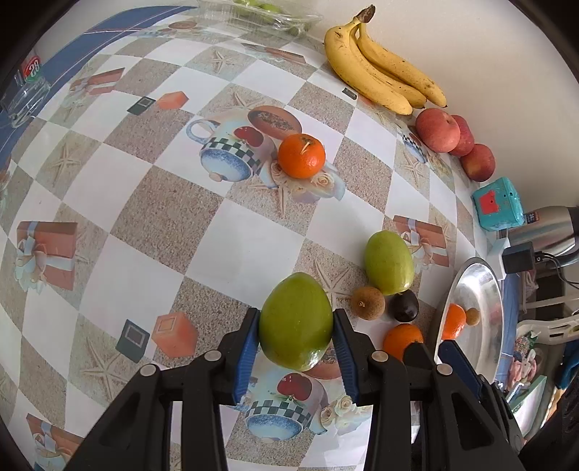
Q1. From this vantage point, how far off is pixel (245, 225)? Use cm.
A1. 15.2

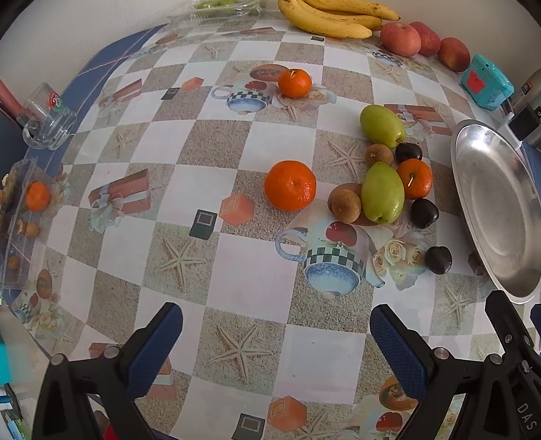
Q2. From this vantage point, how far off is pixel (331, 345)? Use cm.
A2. 15.2

